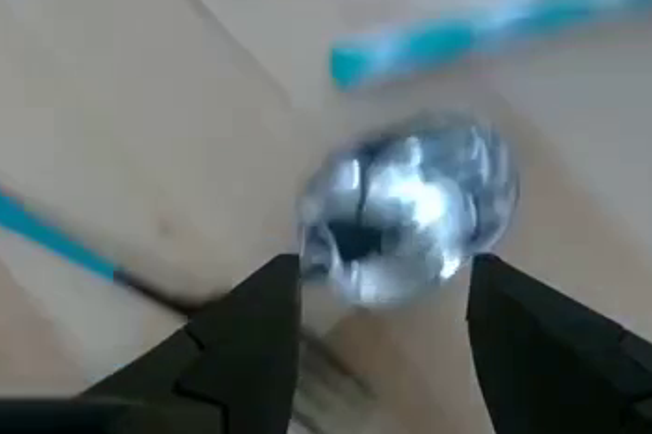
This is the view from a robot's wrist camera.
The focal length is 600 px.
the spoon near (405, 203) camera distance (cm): 14
